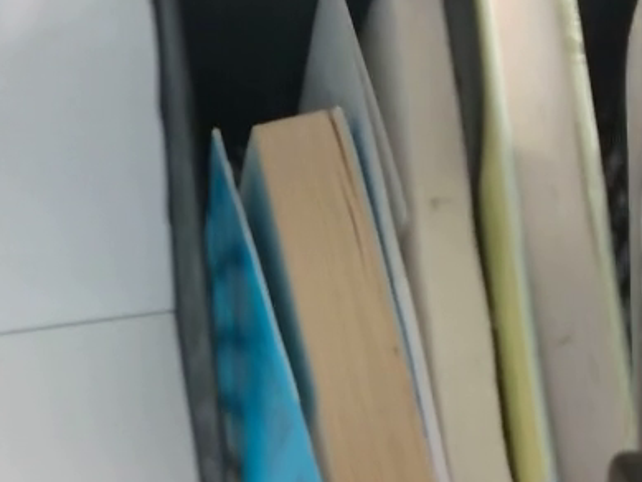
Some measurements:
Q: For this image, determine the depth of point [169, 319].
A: 21.1 in
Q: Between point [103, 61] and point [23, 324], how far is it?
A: 8.1 in
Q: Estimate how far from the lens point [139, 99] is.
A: 14.2 in
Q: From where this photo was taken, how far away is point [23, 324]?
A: 19.8 in
